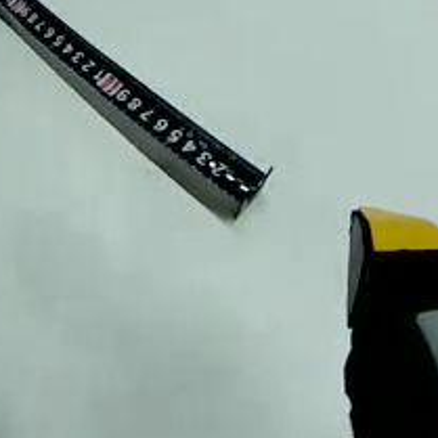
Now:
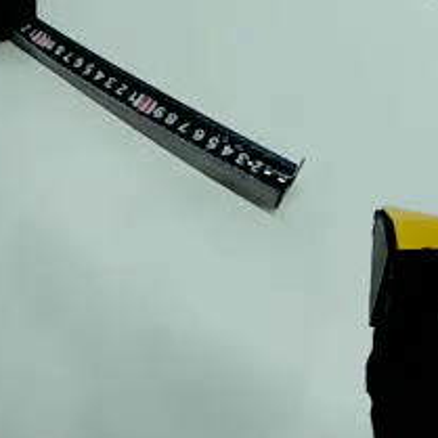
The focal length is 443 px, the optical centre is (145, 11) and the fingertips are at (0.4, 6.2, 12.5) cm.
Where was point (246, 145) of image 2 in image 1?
[210, 143]
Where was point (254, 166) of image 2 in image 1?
[216, 169]
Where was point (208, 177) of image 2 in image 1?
[166, 173]
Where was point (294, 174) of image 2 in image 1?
[259, 184]
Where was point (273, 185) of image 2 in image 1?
[233, 194]
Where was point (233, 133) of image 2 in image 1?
[198, 128]
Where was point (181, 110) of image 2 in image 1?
[146, 95]
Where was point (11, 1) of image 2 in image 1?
out of view
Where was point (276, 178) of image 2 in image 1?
[238, 186]
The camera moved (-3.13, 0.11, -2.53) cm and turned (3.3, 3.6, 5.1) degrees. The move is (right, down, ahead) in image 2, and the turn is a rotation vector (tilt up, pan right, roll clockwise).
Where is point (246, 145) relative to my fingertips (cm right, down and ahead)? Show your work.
In image 1: (210, 143)
Lens distortion: small
With the camera's turn undone = (210, 143) rotated by (-3.3, -3.6, -5.1) degrees = (195, 165)
Disparity in x = 195 - 246 = -51 px
Pixels from centre = 195 - 145 = 50 px
Depth = (focal length × move right - pixels from centre × move ahead) / disparity = (443 × (-3.13) - 50 × (-2.53)) / (-51) = (-1386.59 - (-126.5)) / (-51) = -1260.09 / (-51) = 24.7 cm
Right of the camera ≈ 5.9 cm
Down from the camera ≈ 7.9 cm
Offset = (right, down, depth) - fingertips = (5.9, 7.9, 24.7) - (0.4, 6.2, 12.5) = (5.5, 1.7, 12.2) cm
Is that point where the fingertips would close? no
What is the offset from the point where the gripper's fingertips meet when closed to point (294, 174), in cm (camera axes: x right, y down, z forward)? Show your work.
In image 1: (259, 184)
Lens distortion: too large to triangulate
Estimated depth ≈ 22.4 cm
Right of the camera ≈ 8.2 cm
Down from the camera ≈ 9.0 cm
Offset = (right, down, depth) - fingertips = (8.2, 9.0, 22.4) - (0.4, 6.2, 12.5) = (7.8, 2.8, 9.9) cm
Is that point where the fingertips would close? no
